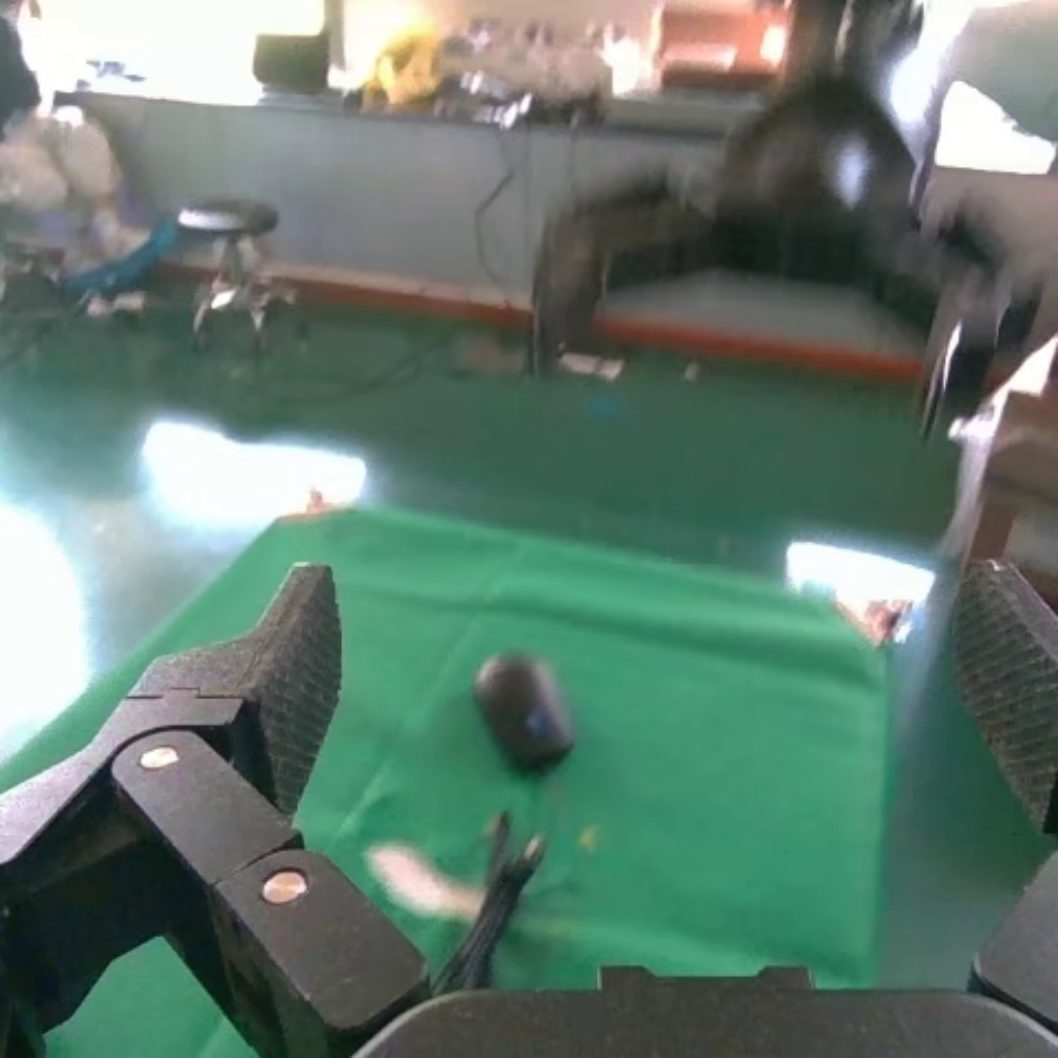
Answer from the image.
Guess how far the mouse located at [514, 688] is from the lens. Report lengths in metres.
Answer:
It's 0.727 metres away.
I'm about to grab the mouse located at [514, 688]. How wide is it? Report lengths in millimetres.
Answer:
Roughly 59 millimetres.
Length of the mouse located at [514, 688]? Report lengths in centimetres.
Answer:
I'd guess 9.6 centimetres.
